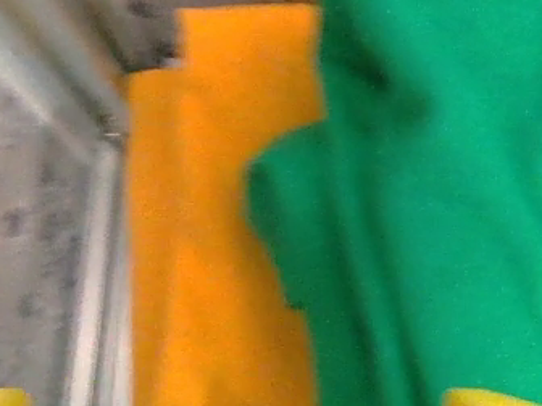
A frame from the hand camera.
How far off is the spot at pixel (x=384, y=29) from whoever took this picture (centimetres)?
14.4 cm
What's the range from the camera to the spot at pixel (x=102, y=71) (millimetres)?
230 mm
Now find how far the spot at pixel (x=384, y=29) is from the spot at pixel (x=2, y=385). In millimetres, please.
164 mm
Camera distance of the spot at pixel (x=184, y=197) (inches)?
7.5 in
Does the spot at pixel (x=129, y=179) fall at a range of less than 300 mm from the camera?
Yep
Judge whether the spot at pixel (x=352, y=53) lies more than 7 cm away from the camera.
Yep
